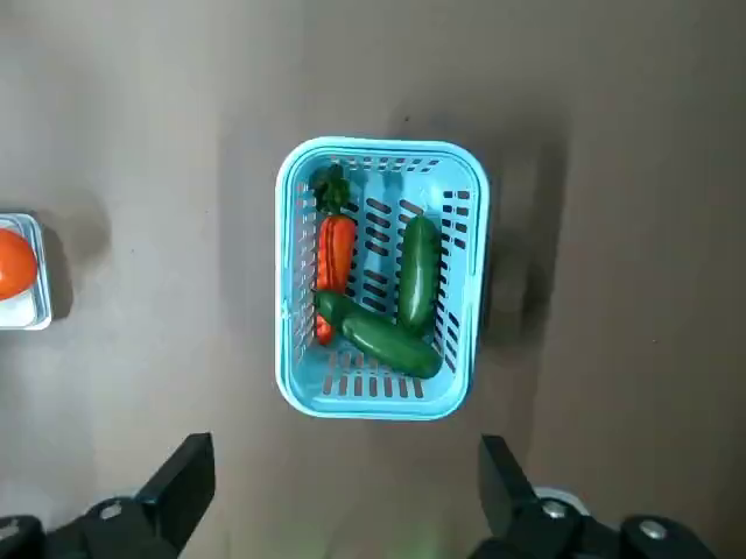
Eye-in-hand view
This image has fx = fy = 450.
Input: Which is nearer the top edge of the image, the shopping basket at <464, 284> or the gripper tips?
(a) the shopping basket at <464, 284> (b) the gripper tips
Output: a
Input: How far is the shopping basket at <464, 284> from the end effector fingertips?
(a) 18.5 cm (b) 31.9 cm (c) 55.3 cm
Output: b
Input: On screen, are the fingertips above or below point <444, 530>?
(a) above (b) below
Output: a
